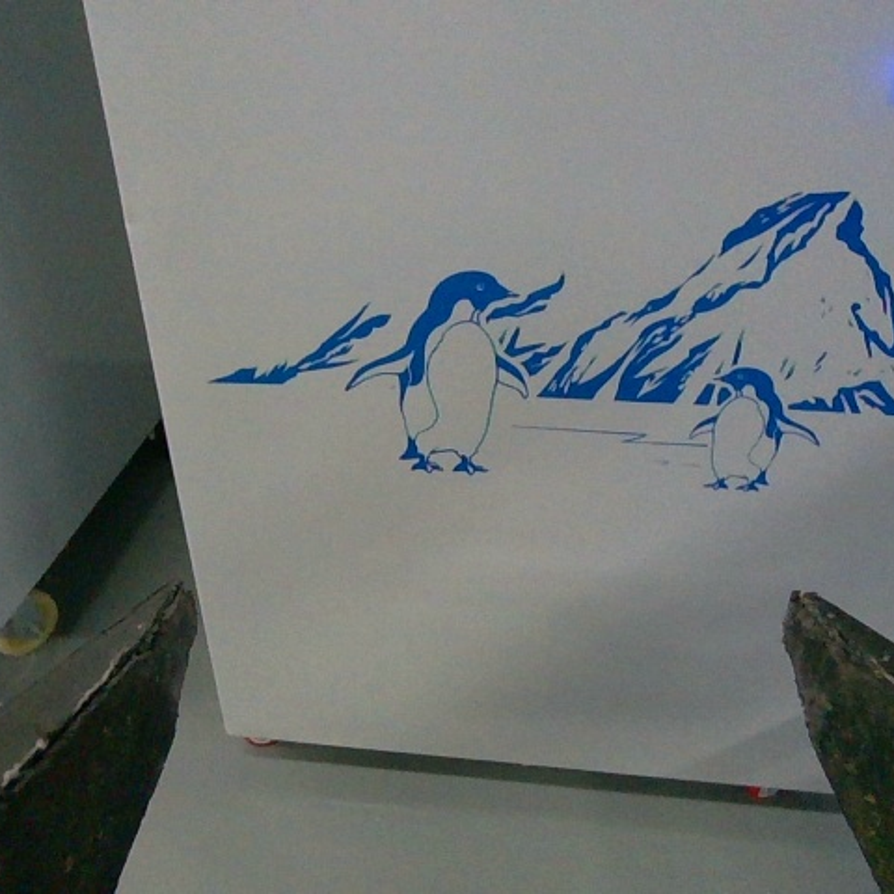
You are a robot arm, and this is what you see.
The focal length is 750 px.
**Question:** Is the tool tip left of the fridge at column 572, row 596?
**Answer:** yes

**Question:** What distance is the fridge at column 572, row 596 from the camera at? Reply in plain English.
**Answer:** About 49.9 centimeters.

